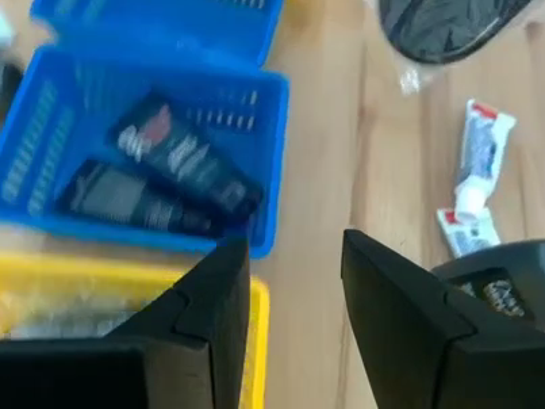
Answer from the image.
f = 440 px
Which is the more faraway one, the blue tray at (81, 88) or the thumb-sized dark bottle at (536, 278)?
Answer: The blue tray
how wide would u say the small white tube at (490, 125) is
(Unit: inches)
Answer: 1.0 inches
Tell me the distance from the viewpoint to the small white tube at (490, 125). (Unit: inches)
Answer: 12.5 inches
